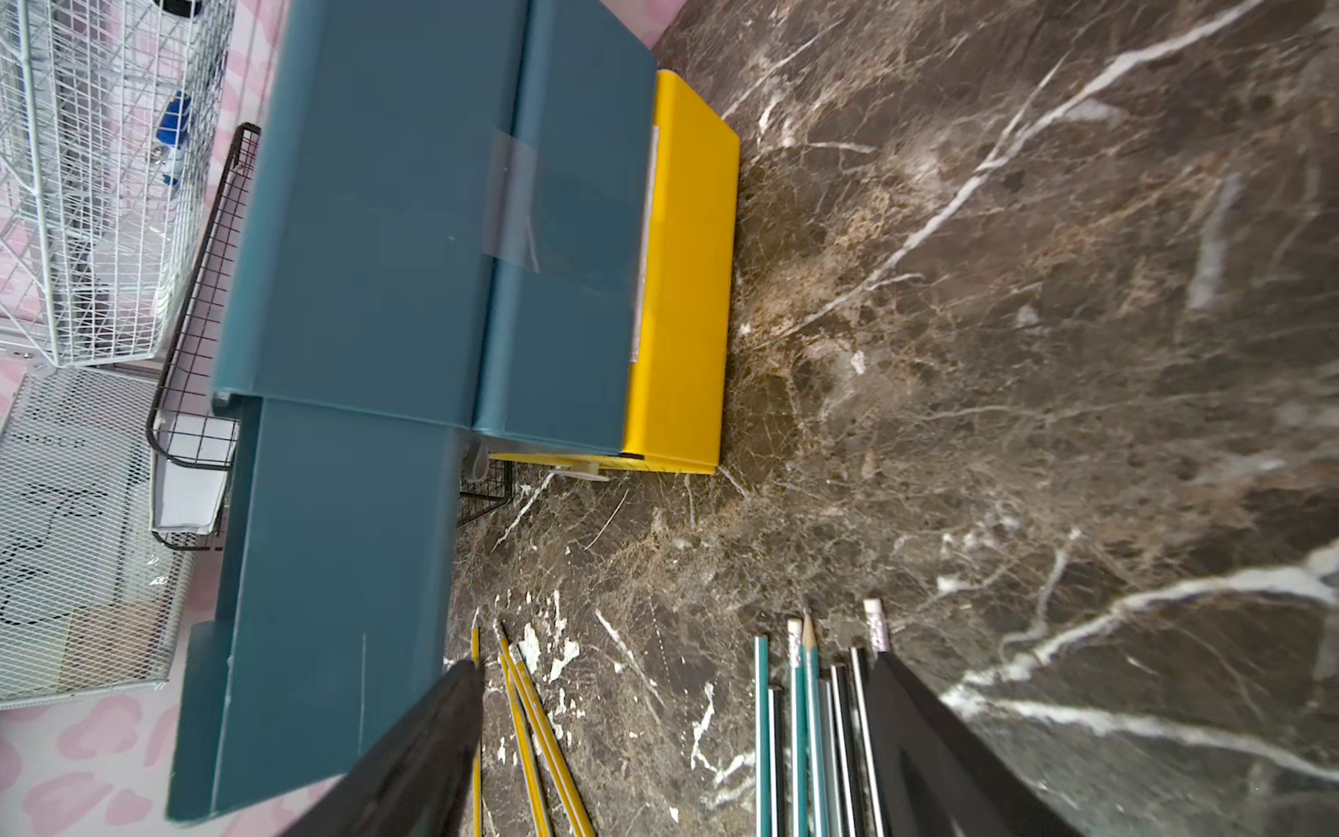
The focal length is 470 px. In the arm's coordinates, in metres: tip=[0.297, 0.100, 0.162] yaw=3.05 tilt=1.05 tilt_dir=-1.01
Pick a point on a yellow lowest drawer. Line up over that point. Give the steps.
Yellow lowest drawer: at (676, 385)
Where the gripper would land: (930, 631)
Gap right in the picture ≈ -0.092 m
Gap up in the picture ≈ 0.111 m
Picture right, in the arm's axes = (cos(yaw), sin(yaw)) = (cos(3.05), sin(3.05)) = (-0.996, 0.091)
Picture up, in the arm's axes = (-sin(yaw), cos(yaw)) = (-0.091, -0.996)
Move = gap right × picture right + gap up × picture up = -0.092 × (-0.996, 0.091) + 0.111 × (-0.091, -0.996) = (0.082, -0.119) m
Goal = tip + move = (0.297, 0.100) + (0.082, -0.119) = (0.379, -0.019) m
Distance to move = √(0.082² + (-0.119)²) = 0.145 m
Lined up already (within 0.02 m)? 0.145 ≥ 0.02, so no
